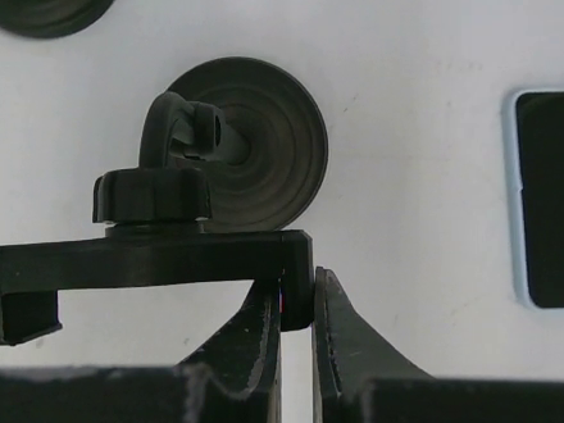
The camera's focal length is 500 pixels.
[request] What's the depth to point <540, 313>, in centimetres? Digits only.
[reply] 32.8
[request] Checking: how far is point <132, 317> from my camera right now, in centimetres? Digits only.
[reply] 32.3
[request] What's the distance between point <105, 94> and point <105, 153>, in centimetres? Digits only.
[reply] 3.9
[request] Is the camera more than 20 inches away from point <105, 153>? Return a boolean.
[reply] false
